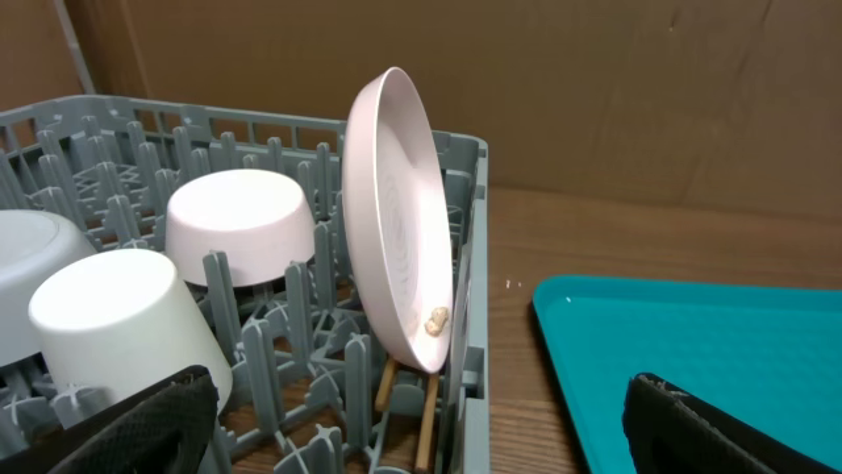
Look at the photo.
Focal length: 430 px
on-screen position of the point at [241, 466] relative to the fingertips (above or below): below
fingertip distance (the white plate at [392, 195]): 21.8 cm
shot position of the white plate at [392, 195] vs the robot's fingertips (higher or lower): higher
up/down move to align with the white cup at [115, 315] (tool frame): 3.4 cm down
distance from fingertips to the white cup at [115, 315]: 15.1 cm
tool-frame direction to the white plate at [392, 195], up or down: down
